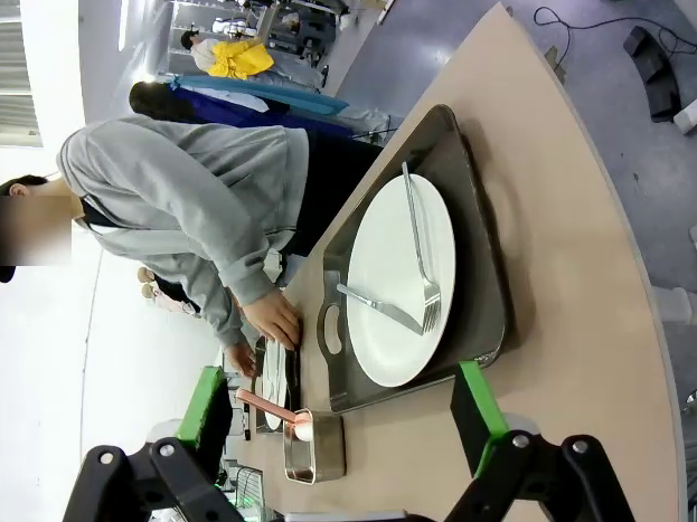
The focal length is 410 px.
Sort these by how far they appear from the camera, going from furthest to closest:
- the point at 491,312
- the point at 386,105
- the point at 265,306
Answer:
1. the point at 386,105
2. the point at 265,306
3. the point at 491,312

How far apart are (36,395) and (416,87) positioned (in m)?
4.609

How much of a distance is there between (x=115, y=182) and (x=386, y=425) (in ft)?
2.120

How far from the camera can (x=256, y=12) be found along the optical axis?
3.654 metres

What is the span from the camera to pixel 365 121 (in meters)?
2.396

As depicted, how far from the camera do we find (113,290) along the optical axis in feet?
13.356

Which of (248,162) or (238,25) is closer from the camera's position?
(248,162)

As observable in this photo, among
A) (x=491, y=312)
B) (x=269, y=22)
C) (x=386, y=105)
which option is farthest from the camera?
(x=269, y=22)

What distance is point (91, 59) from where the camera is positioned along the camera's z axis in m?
2.788

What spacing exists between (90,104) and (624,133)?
4056 mm

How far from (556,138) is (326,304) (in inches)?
20.04

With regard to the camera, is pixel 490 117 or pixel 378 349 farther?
pixel 378 349

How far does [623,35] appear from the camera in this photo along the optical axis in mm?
944

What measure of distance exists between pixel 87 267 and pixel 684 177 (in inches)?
198.58

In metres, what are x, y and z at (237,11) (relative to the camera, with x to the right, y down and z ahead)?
(-1.226, -2.771, 3.802)

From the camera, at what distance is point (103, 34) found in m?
2.755

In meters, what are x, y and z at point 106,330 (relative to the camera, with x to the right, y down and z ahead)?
(-2.670, 0.757, 3.895)

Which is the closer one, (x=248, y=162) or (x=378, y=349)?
(x=378, y=349)

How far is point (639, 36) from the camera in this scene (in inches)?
33.07

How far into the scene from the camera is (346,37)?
3.531 m

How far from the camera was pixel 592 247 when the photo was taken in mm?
261

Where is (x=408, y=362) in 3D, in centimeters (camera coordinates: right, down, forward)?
(6.7, 11.2, 43.7)

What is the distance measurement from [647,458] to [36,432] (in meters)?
4.911
